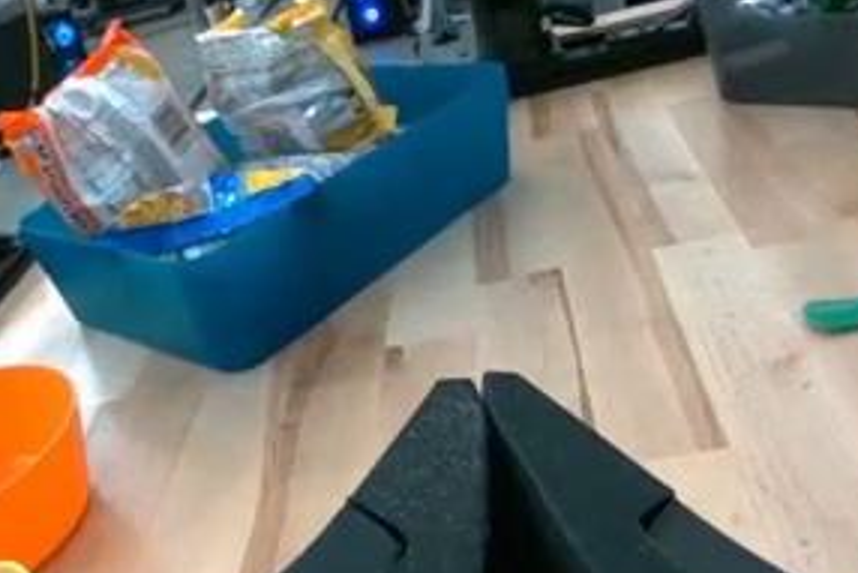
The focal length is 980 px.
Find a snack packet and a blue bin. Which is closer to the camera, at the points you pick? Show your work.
Snack packet: pixel (112, 145), depth ≈ 55.0 cm
Blue bin: pixel (217, 307), depth ≈ 45.9 cm
Depths: 45.9 < 55.0
Closer: blue bin
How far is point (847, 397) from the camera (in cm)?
34.3
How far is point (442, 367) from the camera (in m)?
0.431
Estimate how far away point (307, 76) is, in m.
0.581
